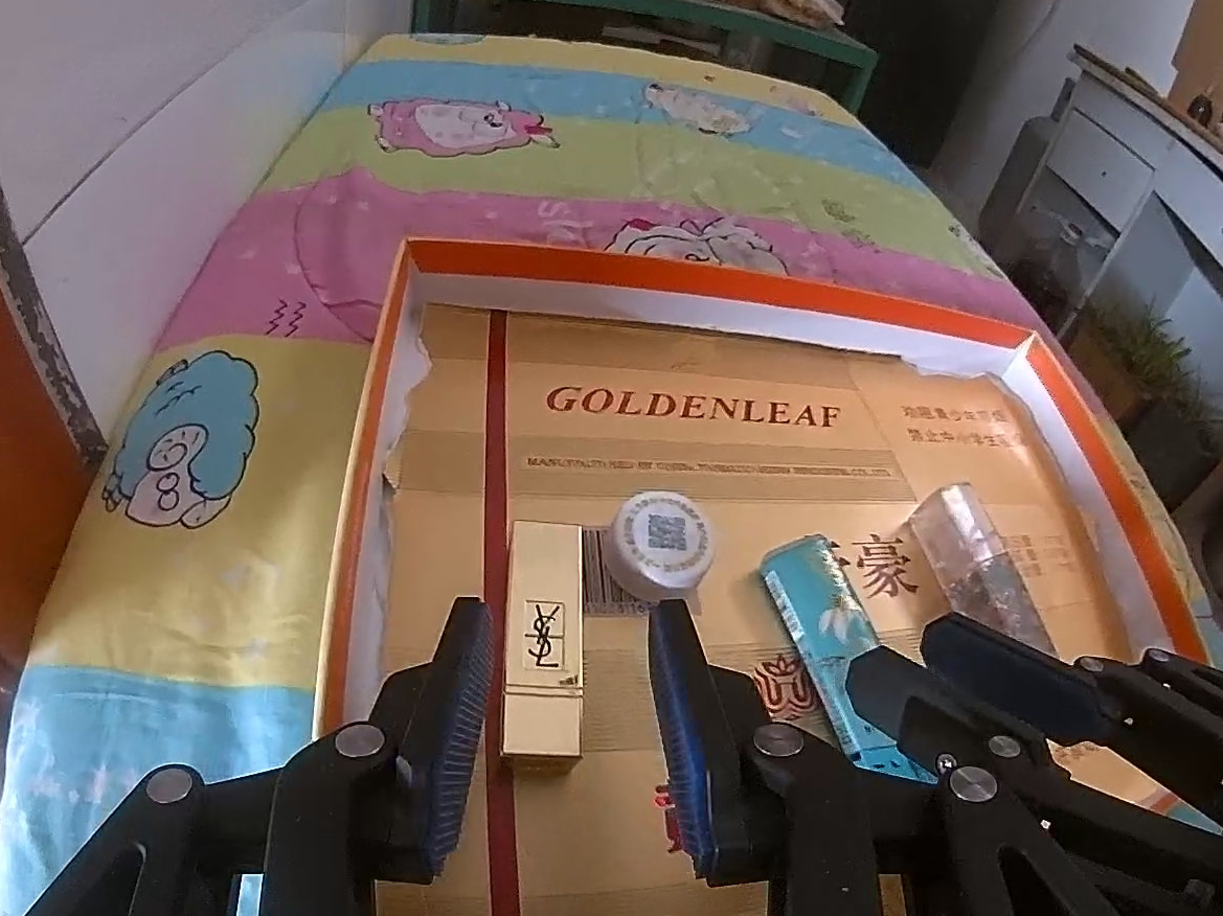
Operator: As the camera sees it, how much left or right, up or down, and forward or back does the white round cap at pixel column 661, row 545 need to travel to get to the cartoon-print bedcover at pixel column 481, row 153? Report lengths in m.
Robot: 0.077 m to the left, 0.197 m up, 0.175 m forward
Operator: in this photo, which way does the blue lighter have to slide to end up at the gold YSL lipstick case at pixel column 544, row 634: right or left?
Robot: left
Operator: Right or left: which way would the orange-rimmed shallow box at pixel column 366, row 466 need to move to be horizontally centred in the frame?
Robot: right
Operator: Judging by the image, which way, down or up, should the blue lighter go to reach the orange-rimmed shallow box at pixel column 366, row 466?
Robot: up
